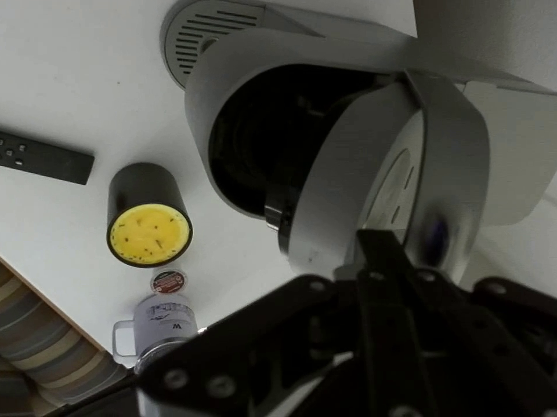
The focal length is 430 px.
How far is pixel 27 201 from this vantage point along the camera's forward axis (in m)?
0.522

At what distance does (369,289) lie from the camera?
118mm

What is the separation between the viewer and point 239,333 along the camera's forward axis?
100mm

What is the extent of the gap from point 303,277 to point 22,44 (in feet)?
1.466

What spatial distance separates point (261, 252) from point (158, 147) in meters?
0.237

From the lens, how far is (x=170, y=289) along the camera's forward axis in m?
0.600

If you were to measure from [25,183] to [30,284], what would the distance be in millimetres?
163

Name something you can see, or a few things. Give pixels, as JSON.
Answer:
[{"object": "grey arched handle", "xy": [454, 174]}]

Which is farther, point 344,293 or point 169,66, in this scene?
point 169,66

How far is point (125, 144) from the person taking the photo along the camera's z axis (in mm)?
522

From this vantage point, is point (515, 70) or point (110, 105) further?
point (515, 70)

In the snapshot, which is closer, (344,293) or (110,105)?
(344,293)

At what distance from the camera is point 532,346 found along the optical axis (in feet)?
0.351

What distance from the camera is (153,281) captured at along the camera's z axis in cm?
58.3

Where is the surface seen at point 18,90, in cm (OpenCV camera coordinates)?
(-26.7, -12.3, 45.7)

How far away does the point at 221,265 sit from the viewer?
66.7cm

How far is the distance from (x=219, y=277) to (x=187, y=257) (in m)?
0.068

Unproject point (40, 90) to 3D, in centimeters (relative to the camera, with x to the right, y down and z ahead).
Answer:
(-25.0, -12.4, 46.4)
